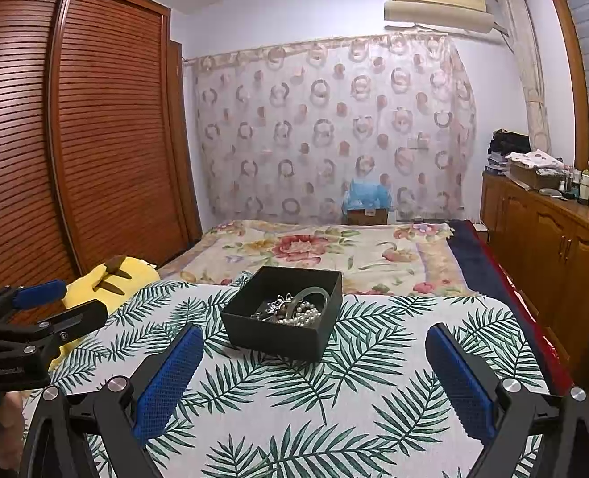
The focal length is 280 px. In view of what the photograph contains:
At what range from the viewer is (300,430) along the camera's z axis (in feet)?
0.72

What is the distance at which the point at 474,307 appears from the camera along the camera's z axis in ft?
1.13

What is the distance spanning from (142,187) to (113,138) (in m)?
0.29

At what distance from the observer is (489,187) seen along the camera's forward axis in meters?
1.74

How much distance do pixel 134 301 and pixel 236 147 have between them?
1982 mm

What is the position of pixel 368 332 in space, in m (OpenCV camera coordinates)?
(0.098, 0.125, 0.343)

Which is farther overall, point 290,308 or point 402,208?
point 402,208

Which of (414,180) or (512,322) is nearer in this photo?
(512,322)

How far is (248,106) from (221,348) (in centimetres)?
216.2

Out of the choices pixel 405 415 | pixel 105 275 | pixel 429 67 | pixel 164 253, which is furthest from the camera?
pixel 429 67

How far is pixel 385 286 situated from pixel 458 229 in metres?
0.70

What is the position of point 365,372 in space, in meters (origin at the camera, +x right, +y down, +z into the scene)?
(0.079, 0.153, 0.282)

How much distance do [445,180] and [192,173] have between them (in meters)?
2.17

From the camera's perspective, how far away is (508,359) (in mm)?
238

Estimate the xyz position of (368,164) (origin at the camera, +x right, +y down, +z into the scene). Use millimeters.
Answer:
(582, -598, 2075)

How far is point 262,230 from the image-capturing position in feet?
5.08

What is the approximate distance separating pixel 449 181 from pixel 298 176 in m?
1.23

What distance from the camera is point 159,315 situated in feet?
1.40

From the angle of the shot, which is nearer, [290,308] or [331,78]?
[290,308]

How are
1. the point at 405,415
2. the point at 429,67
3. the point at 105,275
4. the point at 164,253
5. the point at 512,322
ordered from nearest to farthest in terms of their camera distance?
the point at 405,415 → the point at 512,322 → the point at 105,275 → the point at 164,253 → the point at 429,67

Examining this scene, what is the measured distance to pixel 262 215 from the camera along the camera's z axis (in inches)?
94.70

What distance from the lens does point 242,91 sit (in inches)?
80.54

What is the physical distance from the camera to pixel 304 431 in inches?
8.64
